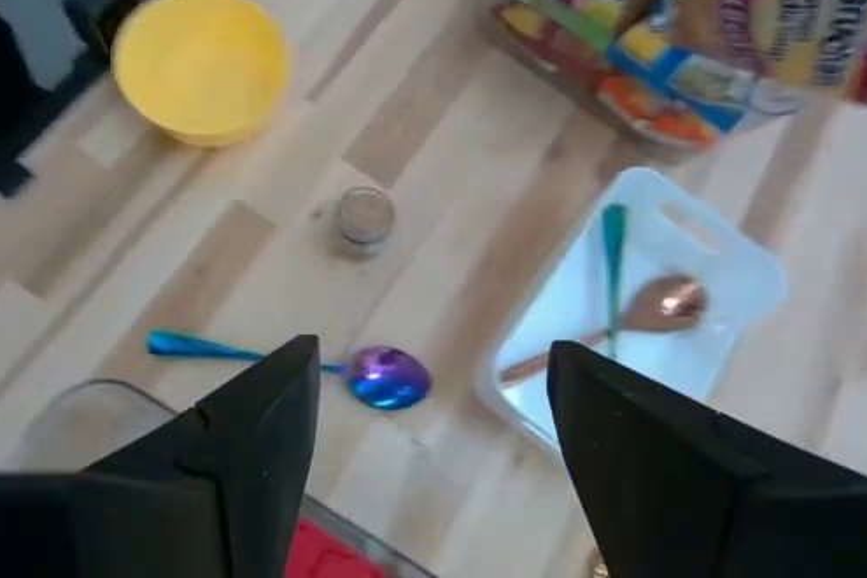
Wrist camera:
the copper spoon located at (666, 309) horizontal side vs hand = right
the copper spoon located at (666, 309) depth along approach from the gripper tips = 29.8 cm
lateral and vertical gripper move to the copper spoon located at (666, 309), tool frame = 20.3 cm right / 12.7 cm down
